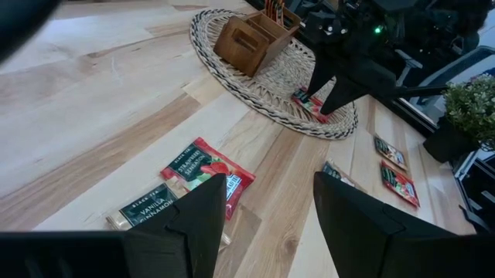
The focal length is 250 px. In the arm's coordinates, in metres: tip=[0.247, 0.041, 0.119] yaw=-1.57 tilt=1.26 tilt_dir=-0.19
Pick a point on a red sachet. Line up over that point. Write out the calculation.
Red sachet: at (199, 162)
Spot straight below the gripper: below the image
Offset right in the image ~ -0.005 m
Offset up in the image ~ 0.109 m
Image right, in the arm's axes = (cos(yaw), sin(yaw)) = (cos(-1.57), sin(-1.57)) = (0.001, -1.000)
Image up, in the arm's axes = (-sin(yaw), cos(yaw)) = (1.000, 0.001)
Move = offset right * image right + offset up * image up = -0.005 * (0.001, -1.000) + 0.109 * (1.000, 0.001) = (0.109, 0.005) m
Target = tip + move = (0.247, 0.041) + (0.109, 0.005) = (0.356, 0.046) m
Distance to move = sqrt(0.109**2 + 0.005**2) = 0.109 m
Already lined up (within 0.02 m)? 0.109 >= 0.02, so no
